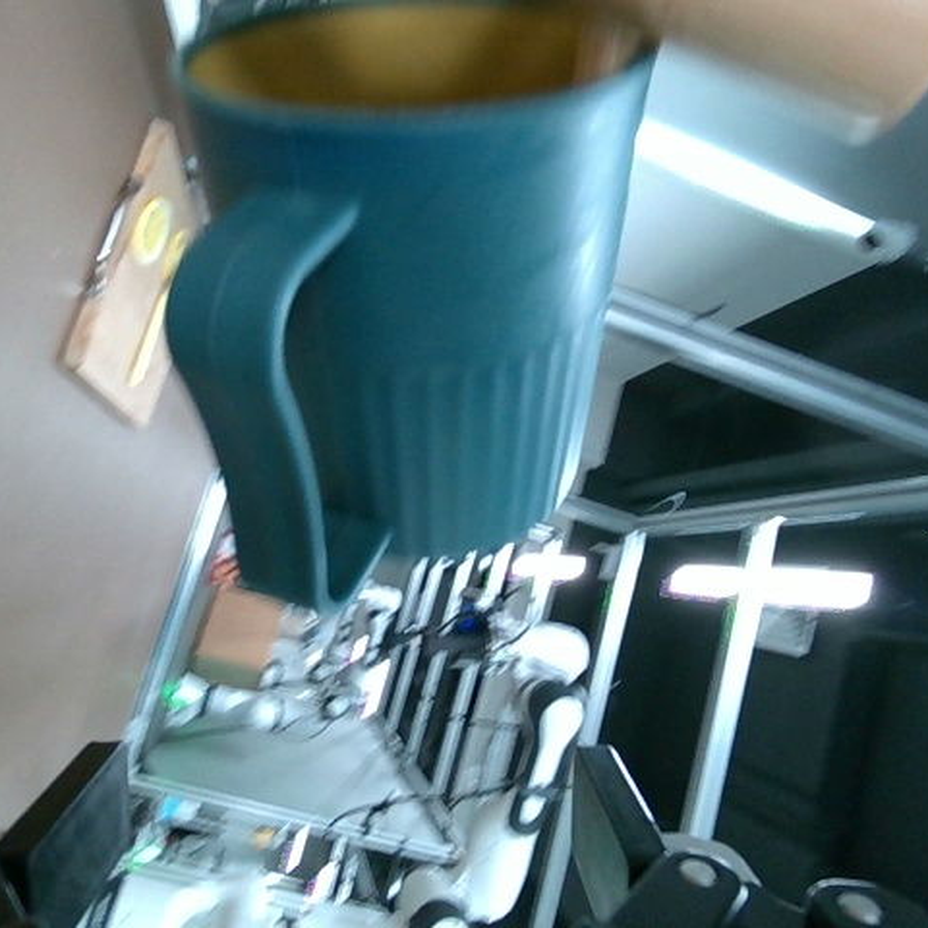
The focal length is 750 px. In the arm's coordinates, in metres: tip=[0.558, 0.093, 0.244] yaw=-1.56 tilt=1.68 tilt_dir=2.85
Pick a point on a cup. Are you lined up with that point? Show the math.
Cup: pixel (393, 285)
Going straight down, the gripper lands: left of the image
Gap right in the image ≈ 0.098 m
Gap up in the image ≈ -0.011 m
Image right, in the arm's axes = (cos(yaw), sin(yaw)) = (cos(-1.56), sin(-1.56)) = (0.011, -1.000)
Image up, in the arm's axes = (-sin(yaw), cos(yaw)) = (1.000, 0.011)
Move = gap right × image right + gap up × image up = 0.098 × (0.011, -1.000) + (-0.011) × (1.000, 0.011) = (-0.010, -0.098) m
Target = tip + move = (0.558, 0.093) + (-0.010, -0.098) = (0.548, -0.005) m
Distance to move = √((-0.010)² + (-0.098)²) = 0.099 m
Lined up (within 0.02 m)? 0.099 ≥ 0.02, so no
